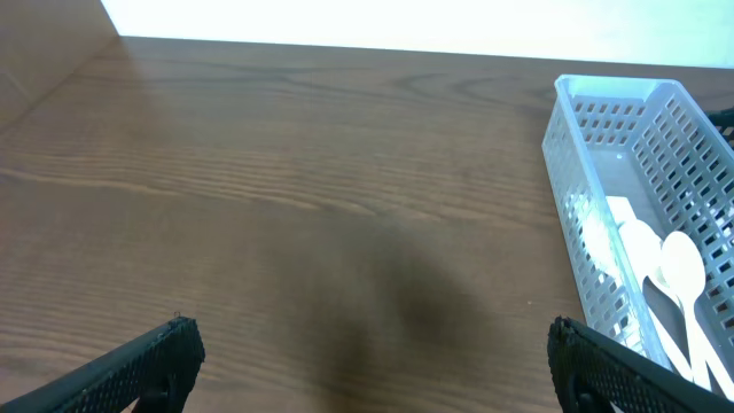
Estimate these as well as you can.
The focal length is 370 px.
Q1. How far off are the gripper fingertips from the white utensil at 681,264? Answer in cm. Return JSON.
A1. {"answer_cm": 36.5}

